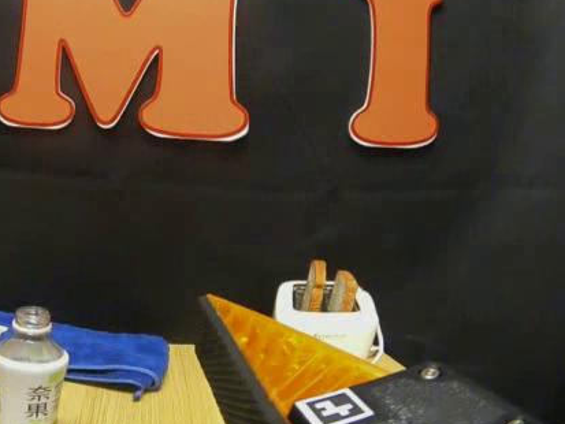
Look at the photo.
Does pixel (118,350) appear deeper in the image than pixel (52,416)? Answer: Yes
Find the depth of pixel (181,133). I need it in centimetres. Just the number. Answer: 56.2
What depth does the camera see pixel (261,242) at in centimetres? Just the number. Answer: 63.6
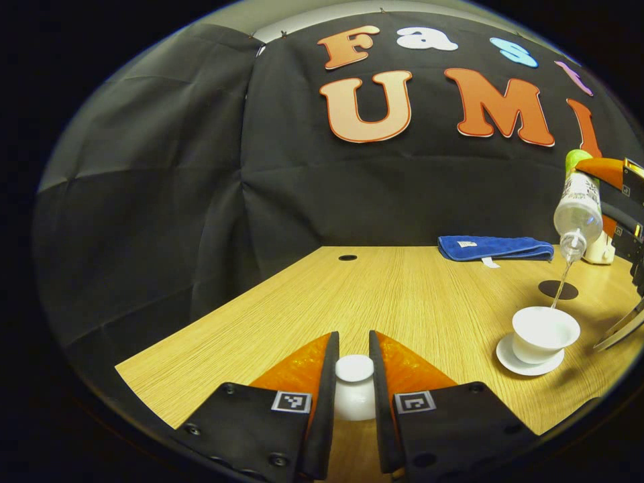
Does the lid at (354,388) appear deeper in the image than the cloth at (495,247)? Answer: No
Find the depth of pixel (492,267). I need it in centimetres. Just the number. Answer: 40.4
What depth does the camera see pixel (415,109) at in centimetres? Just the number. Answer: 49.9
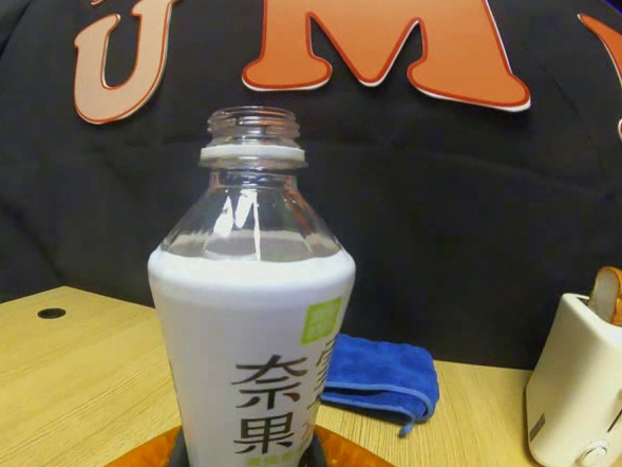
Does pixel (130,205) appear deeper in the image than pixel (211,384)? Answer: Yes
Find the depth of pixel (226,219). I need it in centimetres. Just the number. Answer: 8.5
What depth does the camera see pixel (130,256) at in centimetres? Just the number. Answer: 50.5
